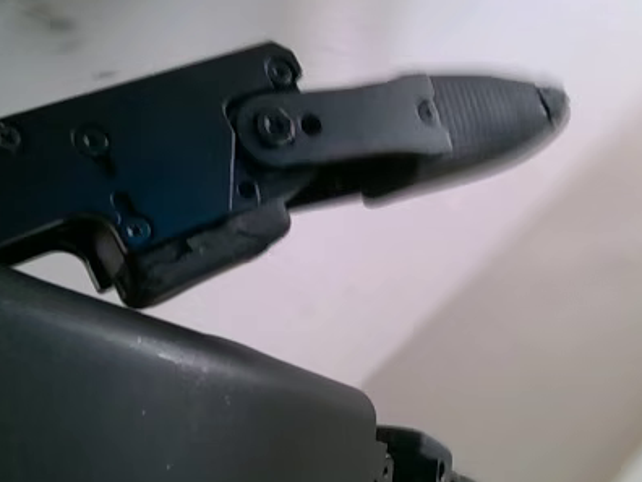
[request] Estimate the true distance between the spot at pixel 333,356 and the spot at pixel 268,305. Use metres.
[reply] Best guess: 0.15 metres.
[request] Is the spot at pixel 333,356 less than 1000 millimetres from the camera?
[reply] Yes
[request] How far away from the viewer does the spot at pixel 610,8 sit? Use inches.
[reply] Somewhere near 22 inches.
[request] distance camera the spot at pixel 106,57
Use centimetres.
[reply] It's 27 centimetres away.
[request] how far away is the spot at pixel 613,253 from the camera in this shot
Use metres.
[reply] 0.91 metres or so.
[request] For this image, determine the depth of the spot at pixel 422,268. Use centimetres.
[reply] About 64 centimetres from the camera.
